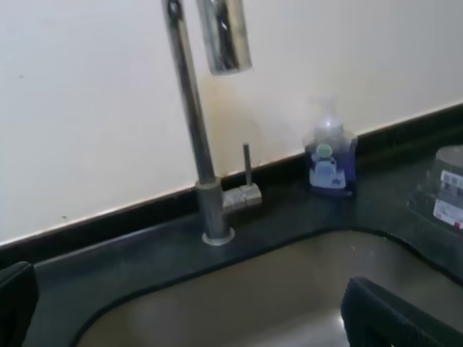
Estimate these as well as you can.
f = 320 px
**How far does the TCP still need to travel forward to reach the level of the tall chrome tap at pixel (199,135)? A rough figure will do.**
That'd be 326 millimetres.

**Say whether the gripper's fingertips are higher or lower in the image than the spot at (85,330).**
The gripper's fingertips are higher in the image.

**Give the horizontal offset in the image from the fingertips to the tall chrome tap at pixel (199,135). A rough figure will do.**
Approximately 6 millimetres right.

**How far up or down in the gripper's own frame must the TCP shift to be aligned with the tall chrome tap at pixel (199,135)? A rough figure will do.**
Move the gripper 74 millimetres down.

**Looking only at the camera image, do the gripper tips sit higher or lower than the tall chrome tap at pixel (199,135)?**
The gripper tips are lower in the camera image.

